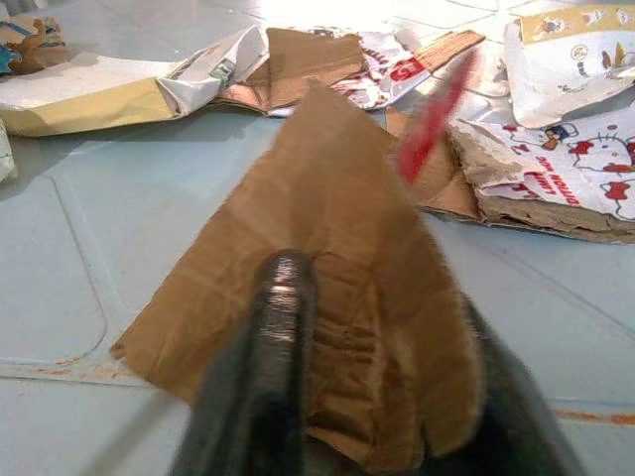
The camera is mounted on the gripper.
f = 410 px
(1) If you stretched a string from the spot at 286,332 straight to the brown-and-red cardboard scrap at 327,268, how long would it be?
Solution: 4.0 centimetres.
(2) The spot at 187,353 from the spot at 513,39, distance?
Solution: 25.4 centimetres.
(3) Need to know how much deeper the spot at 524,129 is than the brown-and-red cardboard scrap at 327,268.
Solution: 8.0 centimetres.
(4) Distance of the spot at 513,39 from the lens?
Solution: 24.1 centimetres.
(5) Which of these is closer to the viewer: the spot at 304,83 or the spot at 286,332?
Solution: The spot at 286,332.
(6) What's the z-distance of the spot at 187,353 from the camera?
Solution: 9.6 centimetres.
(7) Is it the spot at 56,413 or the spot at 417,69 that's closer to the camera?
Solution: The spot at 56,413.
